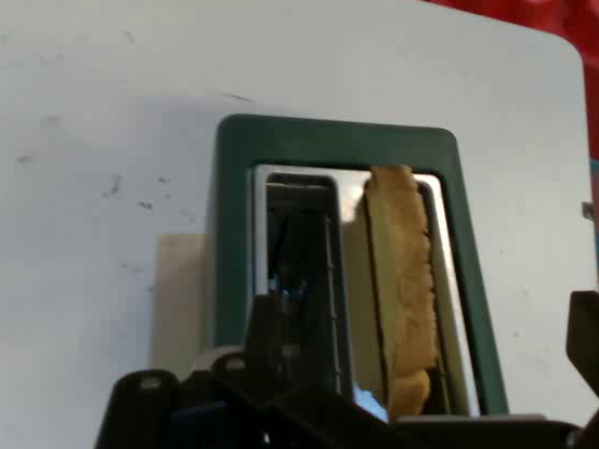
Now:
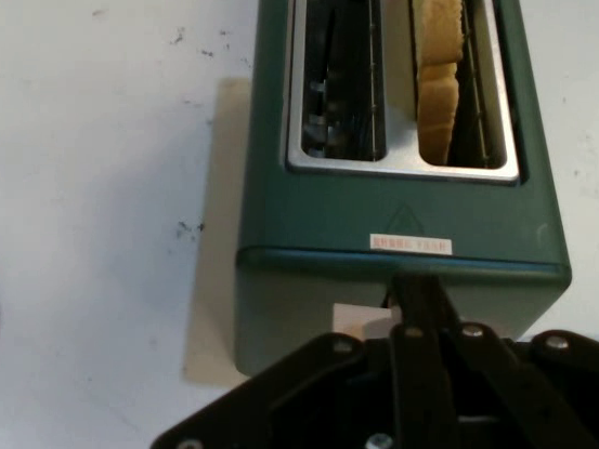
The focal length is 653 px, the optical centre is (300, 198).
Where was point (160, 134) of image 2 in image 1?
[98, 307]
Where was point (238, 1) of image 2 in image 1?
[177, 142]
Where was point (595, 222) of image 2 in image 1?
[536, 386]
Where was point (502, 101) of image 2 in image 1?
[467, 373]
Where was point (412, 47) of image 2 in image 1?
[376, 308]
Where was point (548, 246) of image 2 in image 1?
out of view
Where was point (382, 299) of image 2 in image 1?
out of view
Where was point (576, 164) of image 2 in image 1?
[516, 321]
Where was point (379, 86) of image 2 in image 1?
[345, 352]
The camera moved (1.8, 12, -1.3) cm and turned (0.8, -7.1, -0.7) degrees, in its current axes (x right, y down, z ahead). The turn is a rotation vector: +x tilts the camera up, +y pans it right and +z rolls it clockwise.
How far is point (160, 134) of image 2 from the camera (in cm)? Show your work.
Match in image 1: (98, 307)
Lens distortion: small
With the camera's turn undone = (98, 307) rotated by (-0.8, 7.1, 0.7) degrees = (182, 311)
Disparity in y = 311 - 134 = 177 px
Pixels from centre = 311 - 198 = 113 px
Depth = (focal length * move down - pixels from centre * move ahead) / disparity = (653 * 12 - 113 * (-1.3)) / 177 = (7836 - (-146.9)) / 177 = 7982.9 / 177 = 45.1 cm
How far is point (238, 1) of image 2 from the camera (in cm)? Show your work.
Match in image 1: (177, 142)
Lens distortion: small
With the camera's turn undone = (177, 142) rotated by (-0.8, 7.1, 0.7) degrees = (260, 151)
Disparity in y = 151 - 1 = 150 px
Pixels from centre = 151 - 198 = -47 px
Depth = (focal length * move down - pixels from centre * move ahead) / disparity = (653 * 12 - (-47) * (-1.3)) / 150 = (7836 - 61.1) / 150 = 7774.9 / 150 = 51.8 cm
